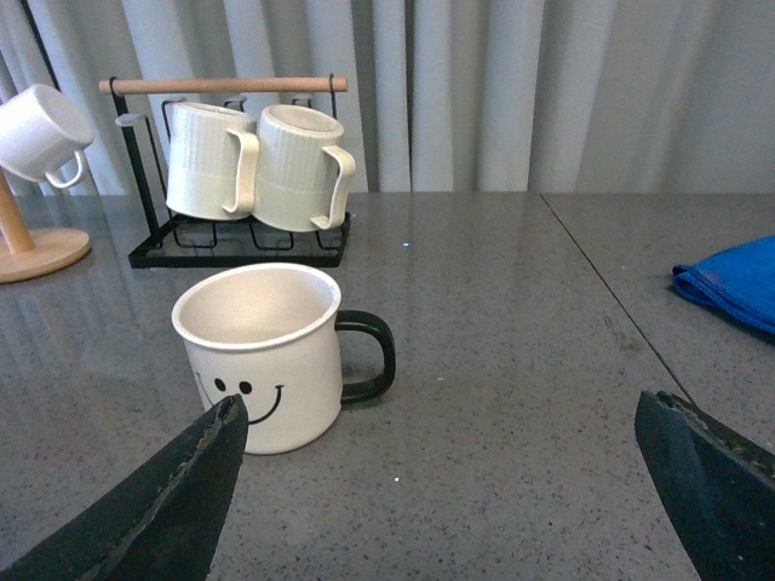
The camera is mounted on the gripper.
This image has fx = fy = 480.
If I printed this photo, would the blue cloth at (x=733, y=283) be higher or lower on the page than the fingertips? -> higher
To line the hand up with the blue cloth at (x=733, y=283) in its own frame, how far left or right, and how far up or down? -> 282 millimeters to the right, 123 millimeters down
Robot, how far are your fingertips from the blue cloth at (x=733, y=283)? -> 415 millimeters
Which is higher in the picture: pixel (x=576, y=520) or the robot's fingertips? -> the robot's fingertips
